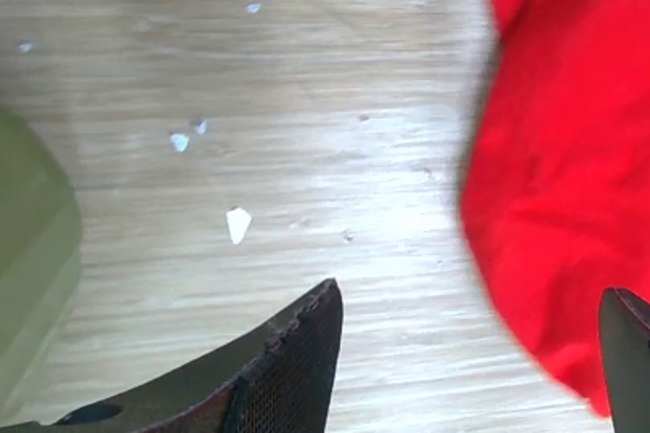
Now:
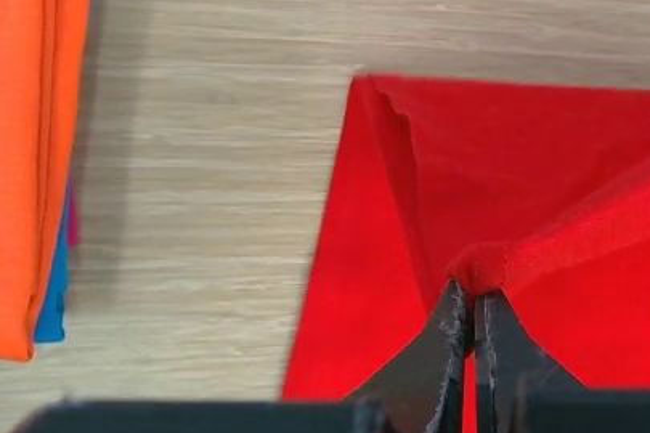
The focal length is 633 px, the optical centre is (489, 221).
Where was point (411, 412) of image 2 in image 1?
on the gripper
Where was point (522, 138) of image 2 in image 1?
out of view
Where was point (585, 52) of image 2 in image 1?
out of view
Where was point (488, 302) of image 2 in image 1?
on the gripper
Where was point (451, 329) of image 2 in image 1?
on the gripper
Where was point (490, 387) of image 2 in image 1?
on the gripper
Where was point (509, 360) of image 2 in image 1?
on the gripper
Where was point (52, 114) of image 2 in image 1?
out of view
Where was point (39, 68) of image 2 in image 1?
out of view
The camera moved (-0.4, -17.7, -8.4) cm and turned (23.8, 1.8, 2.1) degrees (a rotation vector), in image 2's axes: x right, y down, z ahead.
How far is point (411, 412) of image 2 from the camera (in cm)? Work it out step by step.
In image 1: it moves with the camera, so can't triangulate
Depth: about 7.7 cm
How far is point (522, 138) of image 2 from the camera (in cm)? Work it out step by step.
In image 1: out of view, so can't triangulate
Depth: about 35.2 cm
